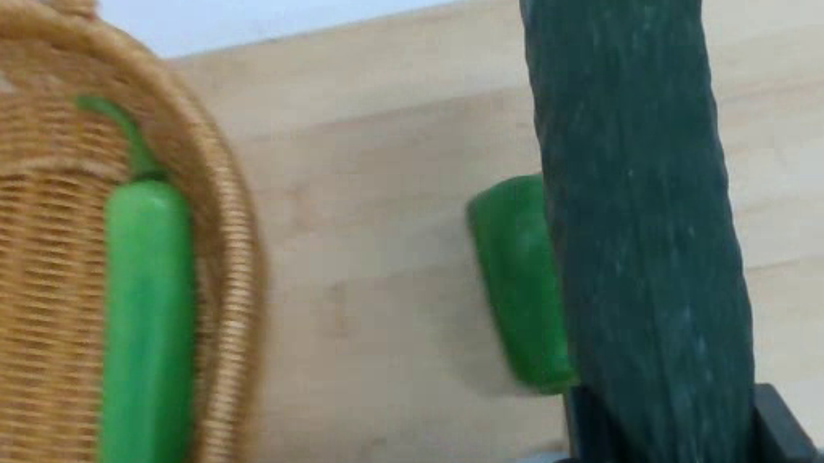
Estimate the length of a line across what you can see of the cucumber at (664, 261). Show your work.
Real size ≈ 3.3 cm
Opposite edges: (561, 278), (738, 250)
Size in pixels = √((738 − 561)² + (278 − 250)²) = 179 px
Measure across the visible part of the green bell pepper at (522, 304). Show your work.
Real size ≈ 7.5 cm
Opposite edges: (500, 182), (538, 392)
Size in pixels = √((538 − 500)² + (392 − 182)²) = 213 px
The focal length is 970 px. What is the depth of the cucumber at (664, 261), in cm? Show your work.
Depth = focal length × real size ÷ size in pixels = 970 × 3.3 ÷ 179 = 17.9 cm
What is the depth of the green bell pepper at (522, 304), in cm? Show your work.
Depth = focal length × real size ÷ size in pixels = 970 × 7.5 ÷ 213 = 34.2 cm
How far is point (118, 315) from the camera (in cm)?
36.4
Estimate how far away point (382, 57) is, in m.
0.41
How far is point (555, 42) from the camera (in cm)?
18.8
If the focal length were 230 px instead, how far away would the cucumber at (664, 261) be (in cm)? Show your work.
Depth = focal length × real size ÷ size in pixels = 230 × 3.3 ÷ 179 = 4.2 cm
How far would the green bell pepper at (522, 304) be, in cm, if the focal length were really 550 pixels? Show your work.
Depth = focal length × real size ÷ size in pixels = 550 × 7.5 ÷ 213 = 19.4 cm
